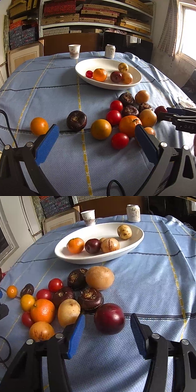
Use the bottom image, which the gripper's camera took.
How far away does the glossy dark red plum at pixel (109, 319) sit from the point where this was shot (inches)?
approximately 4.5 inches
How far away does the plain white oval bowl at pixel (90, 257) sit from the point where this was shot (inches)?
approximately 7.4 inches
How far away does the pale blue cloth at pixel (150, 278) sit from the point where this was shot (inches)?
approximately 7.3 inches
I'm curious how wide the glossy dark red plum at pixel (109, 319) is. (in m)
approximately 0.037 meters
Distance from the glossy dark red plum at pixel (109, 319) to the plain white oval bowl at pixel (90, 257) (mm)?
approximately 121 millimeters
